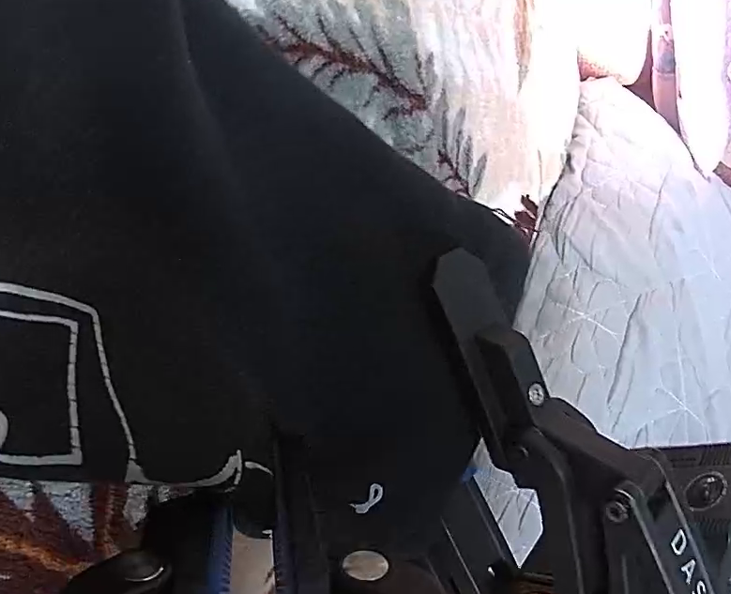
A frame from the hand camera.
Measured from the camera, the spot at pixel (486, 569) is 6.5 inches away.
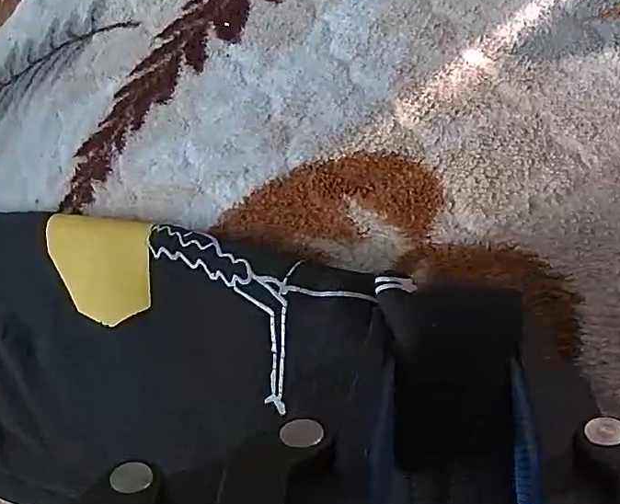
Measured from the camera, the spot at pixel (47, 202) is 9.3 inches away.
